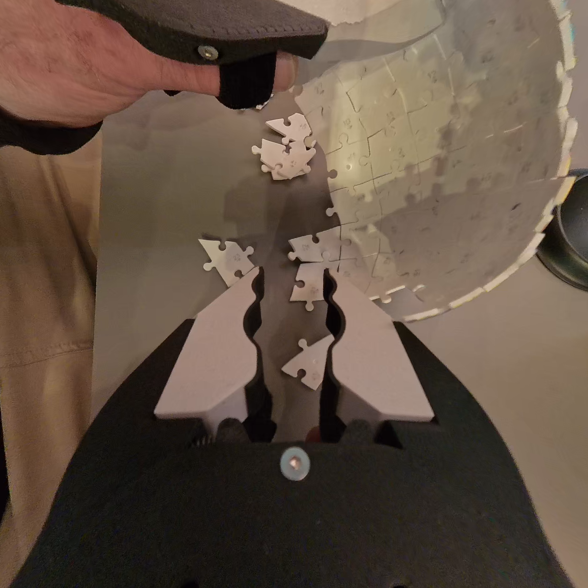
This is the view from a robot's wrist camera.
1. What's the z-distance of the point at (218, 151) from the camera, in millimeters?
191 mm
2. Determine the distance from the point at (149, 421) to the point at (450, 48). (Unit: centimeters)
17.5 cm
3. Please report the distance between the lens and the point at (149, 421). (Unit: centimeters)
6.1 cm
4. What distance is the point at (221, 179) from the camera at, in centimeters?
18.7 cm
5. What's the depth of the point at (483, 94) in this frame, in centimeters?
10.7 cm
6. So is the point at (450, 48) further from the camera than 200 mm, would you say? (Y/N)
N
